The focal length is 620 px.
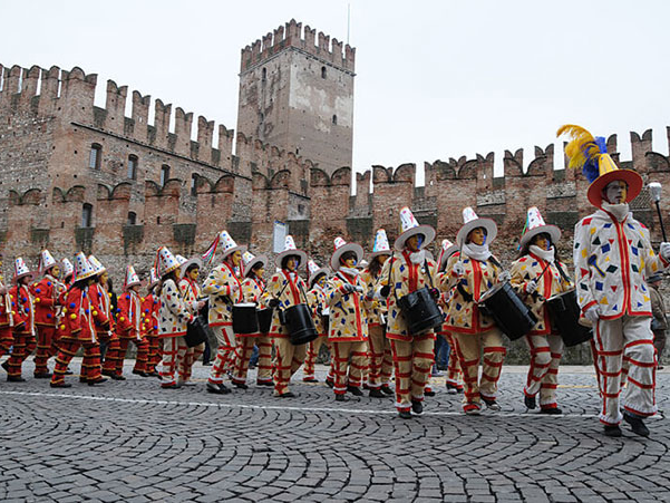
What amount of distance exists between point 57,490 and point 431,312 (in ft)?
11.5

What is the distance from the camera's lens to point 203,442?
481 centimetres

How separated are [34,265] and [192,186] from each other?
17.4m

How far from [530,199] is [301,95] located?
1579 inches

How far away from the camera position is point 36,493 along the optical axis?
3.51 meters

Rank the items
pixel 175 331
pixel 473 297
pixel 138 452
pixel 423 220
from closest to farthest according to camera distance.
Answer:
1. pixel 138 452
2. pixel 473 297
3. pixel 175 331
4. pixel 423 220

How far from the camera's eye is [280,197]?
21285 millimetres

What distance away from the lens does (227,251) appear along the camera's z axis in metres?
9.21

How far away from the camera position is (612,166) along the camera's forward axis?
5265 millimetres

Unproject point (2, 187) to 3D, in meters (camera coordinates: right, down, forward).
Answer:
(-20.49, -3.92, 38.55)

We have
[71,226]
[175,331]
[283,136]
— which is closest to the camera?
[175,331]

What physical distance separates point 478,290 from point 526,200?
13518mm

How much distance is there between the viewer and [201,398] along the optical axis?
7623mm

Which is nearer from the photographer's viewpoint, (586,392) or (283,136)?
(586,392)

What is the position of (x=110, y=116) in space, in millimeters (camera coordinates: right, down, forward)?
(-13614, -8200, 37864)

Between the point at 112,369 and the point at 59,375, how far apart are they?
4.44 feet

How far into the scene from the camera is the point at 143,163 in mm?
39590

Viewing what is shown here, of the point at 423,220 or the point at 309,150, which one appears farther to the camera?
the point at 309,150

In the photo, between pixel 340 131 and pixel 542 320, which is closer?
pixel 542 320

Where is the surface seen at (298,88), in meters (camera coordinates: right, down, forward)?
(-3.29, -14.56, 55.44)

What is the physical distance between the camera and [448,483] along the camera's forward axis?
3.59m

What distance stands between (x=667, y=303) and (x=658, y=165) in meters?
3.96

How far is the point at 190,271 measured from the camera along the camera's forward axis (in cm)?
969
